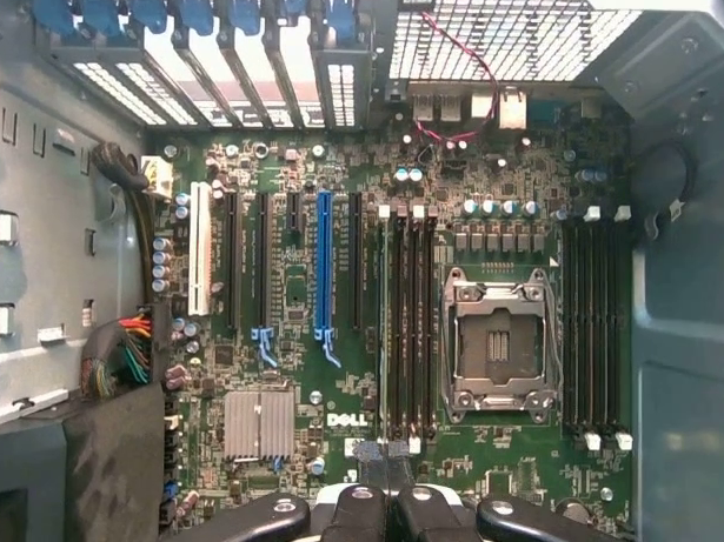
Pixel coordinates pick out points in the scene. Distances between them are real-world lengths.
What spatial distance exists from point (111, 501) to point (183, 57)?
0.217 metres

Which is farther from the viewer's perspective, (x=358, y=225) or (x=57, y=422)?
(x=358, y=225)

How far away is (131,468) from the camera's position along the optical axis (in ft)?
0.793

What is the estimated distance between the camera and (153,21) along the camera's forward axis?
0.199 m

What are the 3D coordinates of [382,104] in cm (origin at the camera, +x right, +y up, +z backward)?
(1.3, 10.9, -30.4)

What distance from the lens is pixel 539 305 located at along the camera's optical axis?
0.306 meters

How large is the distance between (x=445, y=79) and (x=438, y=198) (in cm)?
7.5

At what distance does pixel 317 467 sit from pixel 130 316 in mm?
151

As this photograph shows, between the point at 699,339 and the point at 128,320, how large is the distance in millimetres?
323

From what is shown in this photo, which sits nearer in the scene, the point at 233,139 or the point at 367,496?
the point at 367,496

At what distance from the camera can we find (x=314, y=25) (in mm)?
205

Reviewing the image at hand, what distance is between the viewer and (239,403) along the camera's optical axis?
0.299 m

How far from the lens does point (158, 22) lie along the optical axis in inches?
7.86

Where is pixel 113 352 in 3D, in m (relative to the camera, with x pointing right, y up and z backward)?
(-0.138, -0.045, -0.256)

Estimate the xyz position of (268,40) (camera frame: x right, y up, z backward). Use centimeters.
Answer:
(-4.2, 10.3, -20.7)

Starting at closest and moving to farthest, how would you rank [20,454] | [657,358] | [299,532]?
1. [299,532]
2. [20,454]
3. [657,358]

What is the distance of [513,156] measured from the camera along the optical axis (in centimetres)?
31.6

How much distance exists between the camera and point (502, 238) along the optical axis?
1.017 feet

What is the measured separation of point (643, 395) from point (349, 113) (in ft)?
0.858

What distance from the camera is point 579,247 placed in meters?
0.312

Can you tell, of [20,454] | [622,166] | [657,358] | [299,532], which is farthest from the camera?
[622,166]

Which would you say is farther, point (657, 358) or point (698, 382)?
point (657, 358)

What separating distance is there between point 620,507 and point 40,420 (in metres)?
0.345
